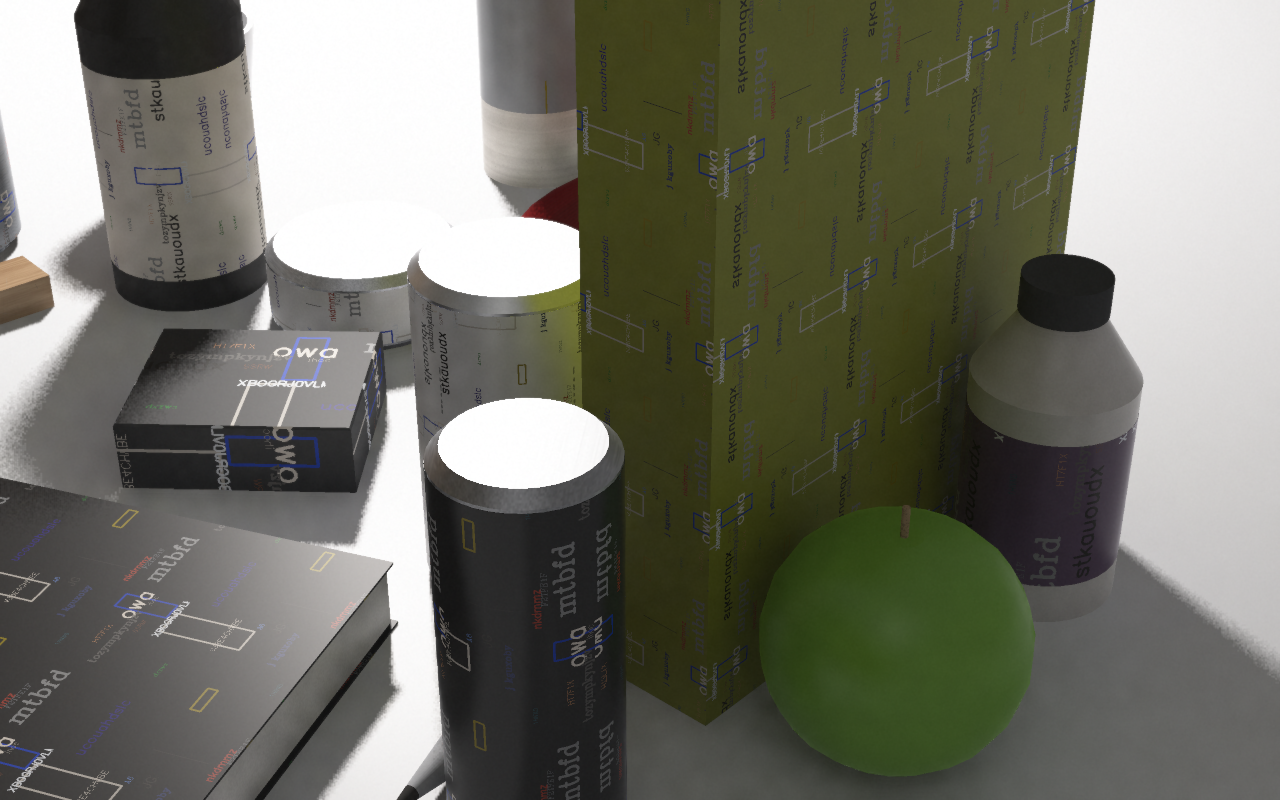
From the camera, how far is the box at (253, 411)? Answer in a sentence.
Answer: The camera is separated from the box at (253, 411) by 28.6 inches.
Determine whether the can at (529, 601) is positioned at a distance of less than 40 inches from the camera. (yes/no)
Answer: Yes
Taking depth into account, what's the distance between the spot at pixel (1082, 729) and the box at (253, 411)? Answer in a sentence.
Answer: Measured point to point, the spot at pixel (1082, 729) and the box at (253, 411) are 12.7 inches apart.
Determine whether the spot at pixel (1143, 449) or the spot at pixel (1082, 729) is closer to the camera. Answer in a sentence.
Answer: The spot at pixel (1143, 449) and the spot at pixel (1082, 729) differ in depth, and the closer of them is the spot at pixel (1082, 729).
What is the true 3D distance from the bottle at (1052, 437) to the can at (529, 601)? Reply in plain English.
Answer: Straight-line distance, the bottle at (1052, 437) to the can at (529, 601): 8.1 inches.
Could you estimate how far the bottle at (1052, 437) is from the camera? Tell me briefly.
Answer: The depth at the bottle at (1052, 437) is 24.6 inches.
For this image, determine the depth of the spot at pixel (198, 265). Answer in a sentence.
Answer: Looking through the camera, the spot at pixel (198, 265) is about 33.3 inches away.
